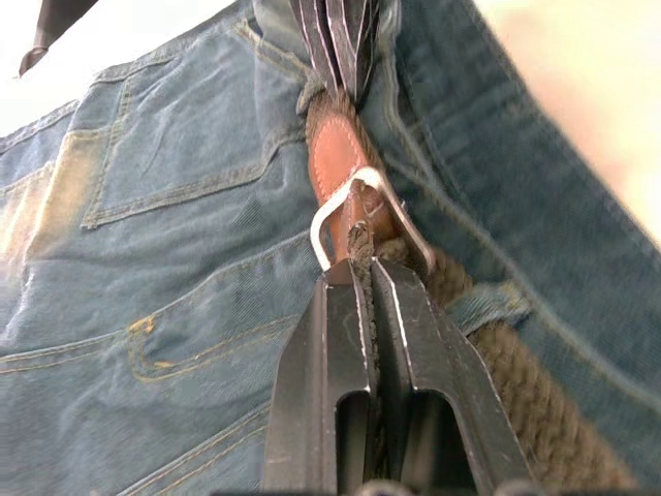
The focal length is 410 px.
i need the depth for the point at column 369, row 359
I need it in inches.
Estimated at 2.5 inches.
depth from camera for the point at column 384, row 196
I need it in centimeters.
Close to 10.9 centimeters.
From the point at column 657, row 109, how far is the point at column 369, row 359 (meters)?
About 0.157 meters apart.
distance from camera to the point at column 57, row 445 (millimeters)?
Roughly 203 millimeters from the viewpoint.
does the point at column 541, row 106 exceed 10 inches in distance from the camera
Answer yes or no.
No.
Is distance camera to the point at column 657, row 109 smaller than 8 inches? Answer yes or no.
Yes.
